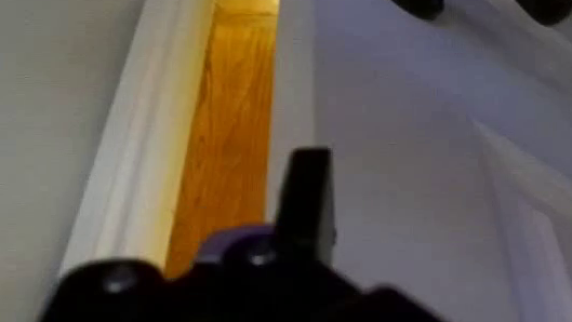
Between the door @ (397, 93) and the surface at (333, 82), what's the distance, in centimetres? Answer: roughly 4.7 centimetres
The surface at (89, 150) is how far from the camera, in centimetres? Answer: roughly 89.3 centimetres
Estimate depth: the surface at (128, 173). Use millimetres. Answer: roughly 848 millimetres
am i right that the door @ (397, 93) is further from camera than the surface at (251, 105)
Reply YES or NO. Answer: NO
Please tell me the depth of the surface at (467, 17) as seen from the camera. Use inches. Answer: roughly 20.2 inches
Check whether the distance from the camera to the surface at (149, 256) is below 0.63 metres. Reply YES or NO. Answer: NO
